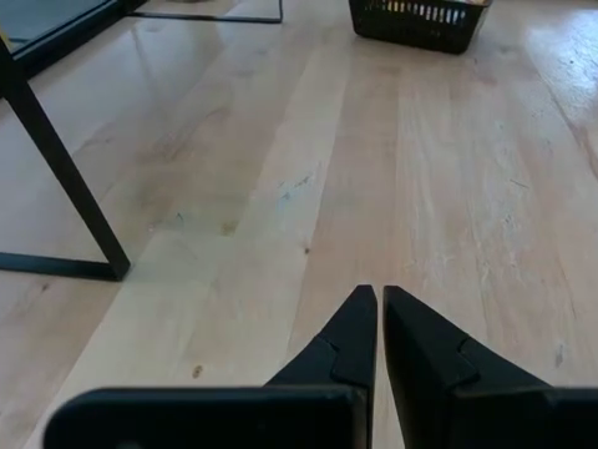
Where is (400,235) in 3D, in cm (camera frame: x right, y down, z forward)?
(6.3, 0.6, 24.3)

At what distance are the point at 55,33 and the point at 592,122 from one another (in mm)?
550

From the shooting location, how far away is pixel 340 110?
355 mm

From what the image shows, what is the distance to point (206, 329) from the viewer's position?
0.20 meters

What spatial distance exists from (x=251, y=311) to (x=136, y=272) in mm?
73

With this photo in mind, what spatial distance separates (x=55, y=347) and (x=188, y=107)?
233mm

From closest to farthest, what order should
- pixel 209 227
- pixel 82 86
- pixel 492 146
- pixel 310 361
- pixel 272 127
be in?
pixel 310 361 → pixel 209 227 → pixel 492 146 → pixel 272 127 → pixel 82 86

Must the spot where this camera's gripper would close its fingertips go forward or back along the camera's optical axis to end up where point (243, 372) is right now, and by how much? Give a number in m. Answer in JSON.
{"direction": "forward", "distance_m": 0.080}

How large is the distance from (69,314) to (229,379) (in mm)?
95

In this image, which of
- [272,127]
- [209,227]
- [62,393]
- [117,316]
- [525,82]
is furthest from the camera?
[525,82]

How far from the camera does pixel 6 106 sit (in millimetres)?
386

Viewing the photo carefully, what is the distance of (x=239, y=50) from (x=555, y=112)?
33.2 cm

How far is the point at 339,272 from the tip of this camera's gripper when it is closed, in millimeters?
118

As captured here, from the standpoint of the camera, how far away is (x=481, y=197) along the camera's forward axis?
0.864 ft

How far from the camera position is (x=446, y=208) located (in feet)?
0.84

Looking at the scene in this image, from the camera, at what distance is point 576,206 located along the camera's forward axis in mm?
251

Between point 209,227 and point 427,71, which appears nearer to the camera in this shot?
point 209,227

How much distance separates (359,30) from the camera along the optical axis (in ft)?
1.53

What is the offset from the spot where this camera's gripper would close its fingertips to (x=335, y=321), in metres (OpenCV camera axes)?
(-0.013, -0.001, -0.027)

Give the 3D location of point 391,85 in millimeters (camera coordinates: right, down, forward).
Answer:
(91, -135, 385)

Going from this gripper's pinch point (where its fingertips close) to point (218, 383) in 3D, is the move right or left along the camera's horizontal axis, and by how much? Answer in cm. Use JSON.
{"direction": "left", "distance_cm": 5.7}

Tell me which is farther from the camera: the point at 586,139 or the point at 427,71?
the point at 427,71

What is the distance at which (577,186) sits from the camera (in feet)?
0.87

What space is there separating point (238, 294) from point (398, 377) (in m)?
0.15

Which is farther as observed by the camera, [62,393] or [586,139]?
[586,139]

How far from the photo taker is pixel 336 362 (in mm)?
64

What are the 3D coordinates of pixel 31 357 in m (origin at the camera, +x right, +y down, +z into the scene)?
(-0.126, 0.063, 0.202)
